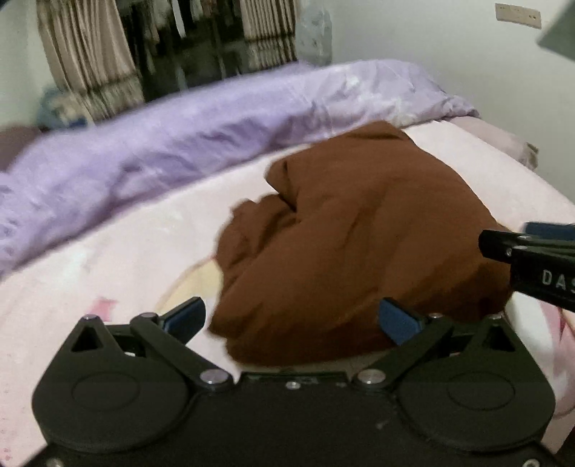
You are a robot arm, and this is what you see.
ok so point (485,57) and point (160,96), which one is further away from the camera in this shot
point (160,96)
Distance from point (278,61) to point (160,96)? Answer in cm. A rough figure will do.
162
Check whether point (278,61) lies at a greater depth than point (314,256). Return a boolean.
True
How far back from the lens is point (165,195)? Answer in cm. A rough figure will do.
48
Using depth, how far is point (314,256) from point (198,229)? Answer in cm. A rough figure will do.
26
